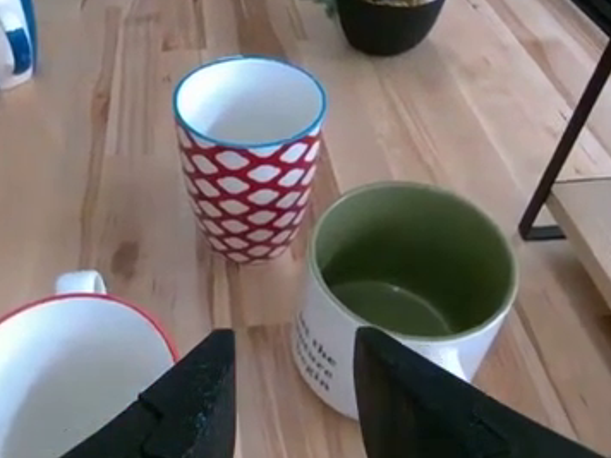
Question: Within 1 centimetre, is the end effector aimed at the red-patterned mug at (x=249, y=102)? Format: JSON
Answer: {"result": false}

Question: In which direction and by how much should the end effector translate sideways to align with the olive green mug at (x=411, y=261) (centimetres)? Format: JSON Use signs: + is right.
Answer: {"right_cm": 8.3}

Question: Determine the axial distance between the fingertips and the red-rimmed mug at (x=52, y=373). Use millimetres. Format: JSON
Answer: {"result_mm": 109}

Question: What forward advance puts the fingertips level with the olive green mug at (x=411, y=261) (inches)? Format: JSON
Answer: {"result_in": 7.9}

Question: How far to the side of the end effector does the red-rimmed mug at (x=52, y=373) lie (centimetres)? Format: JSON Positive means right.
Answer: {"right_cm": -9.4}

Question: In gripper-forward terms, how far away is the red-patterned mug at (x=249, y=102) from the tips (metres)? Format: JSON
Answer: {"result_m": 0.258}

